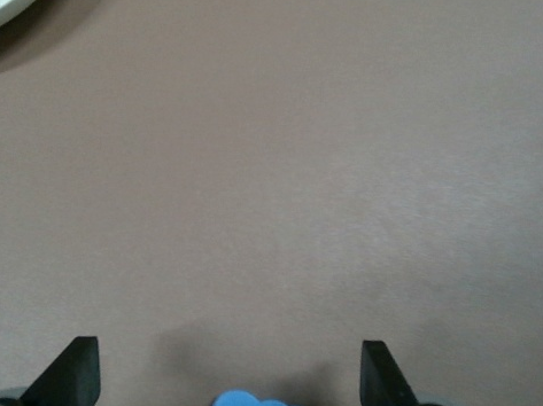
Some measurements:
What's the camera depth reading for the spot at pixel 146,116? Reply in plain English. The spot at pixel 146,116 sits about 20.5 centimetres away.
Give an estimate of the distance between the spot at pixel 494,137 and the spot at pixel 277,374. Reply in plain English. About 14.7 centimetres.
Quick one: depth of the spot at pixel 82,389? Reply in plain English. It's roughly 13.6 centimetres from the lens.
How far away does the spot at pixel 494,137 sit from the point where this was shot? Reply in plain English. Roughly 21.2 centimetres from the viewpoint.
